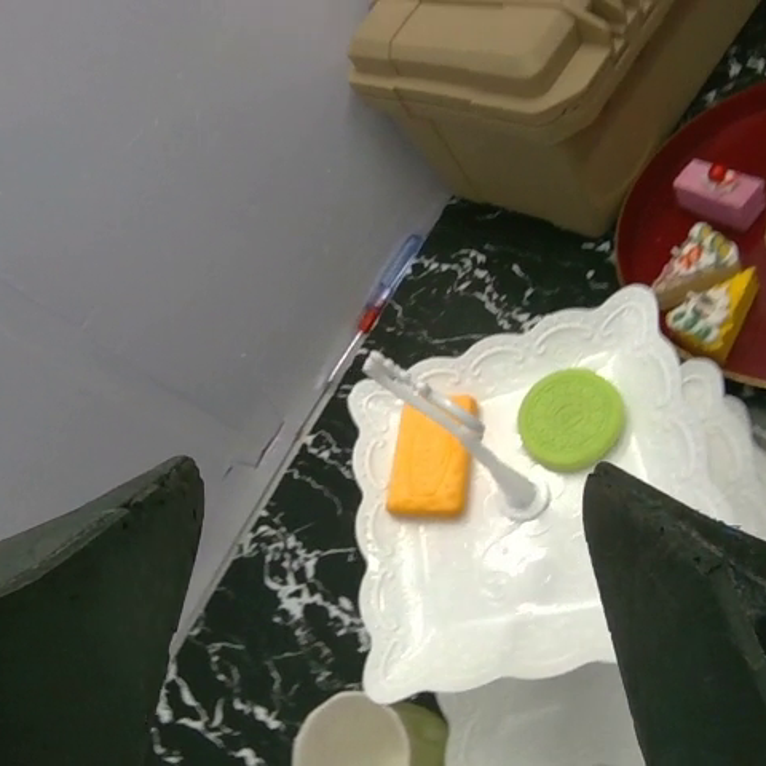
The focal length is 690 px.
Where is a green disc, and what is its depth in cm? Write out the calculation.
Location: (572, 418)
Opposite edges: (544, 465), (597, 374)
Size in the image = √((597 - 544)² + (465 - 374)²) = 105 px
Physical size ≈ 4.4 cm
Depth = focal length · physical size / size in the image = 690 · 4.4 / 105 = 28.9 cm
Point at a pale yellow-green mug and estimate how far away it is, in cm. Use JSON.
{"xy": [367, 738], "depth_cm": 45.0}
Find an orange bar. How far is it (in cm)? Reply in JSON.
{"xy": [433, 463], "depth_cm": 30.0}
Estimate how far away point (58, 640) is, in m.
0.088
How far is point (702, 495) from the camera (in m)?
0.243
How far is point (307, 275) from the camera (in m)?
0.681
